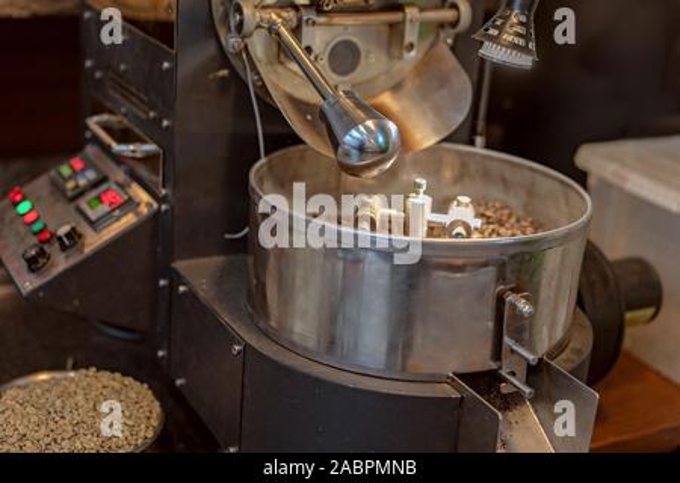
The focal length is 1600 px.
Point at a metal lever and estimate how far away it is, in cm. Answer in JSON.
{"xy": [346, 116], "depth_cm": 180.7}
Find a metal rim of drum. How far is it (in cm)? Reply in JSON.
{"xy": [460, 243], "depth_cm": 181.4}
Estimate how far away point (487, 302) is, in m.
1.852
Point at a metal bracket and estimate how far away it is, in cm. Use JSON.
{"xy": [517, 343], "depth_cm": 186.7}
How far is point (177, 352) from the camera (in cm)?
215.6
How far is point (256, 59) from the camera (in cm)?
202.8
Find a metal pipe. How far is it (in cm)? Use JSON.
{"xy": [355, 17], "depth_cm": 203.9}
